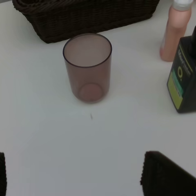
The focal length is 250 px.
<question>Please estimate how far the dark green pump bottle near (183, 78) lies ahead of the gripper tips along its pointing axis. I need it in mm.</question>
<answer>204 mm</answer>
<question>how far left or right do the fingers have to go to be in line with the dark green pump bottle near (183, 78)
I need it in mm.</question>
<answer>right: 148 mm</answer>
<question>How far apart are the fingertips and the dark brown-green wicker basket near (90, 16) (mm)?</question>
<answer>376 mm</answer>
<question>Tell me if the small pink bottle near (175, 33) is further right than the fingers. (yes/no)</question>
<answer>yes</answer>
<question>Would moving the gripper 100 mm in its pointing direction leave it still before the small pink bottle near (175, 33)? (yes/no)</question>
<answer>yes</answer>
